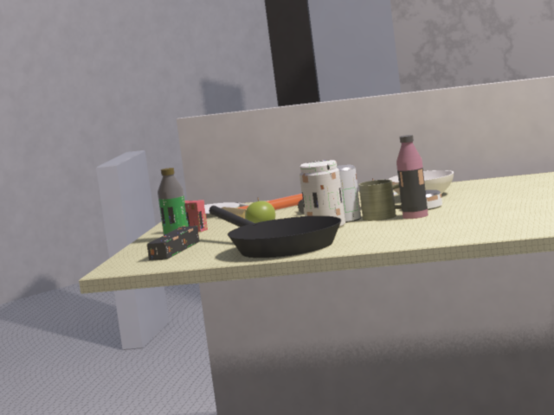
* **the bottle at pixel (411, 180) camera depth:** 3.47 m
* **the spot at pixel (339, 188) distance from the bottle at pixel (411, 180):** 0.16 m
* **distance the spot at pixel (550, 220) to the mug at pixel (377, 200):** 0.42 m
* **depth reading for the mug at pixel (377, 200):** 3.52 m
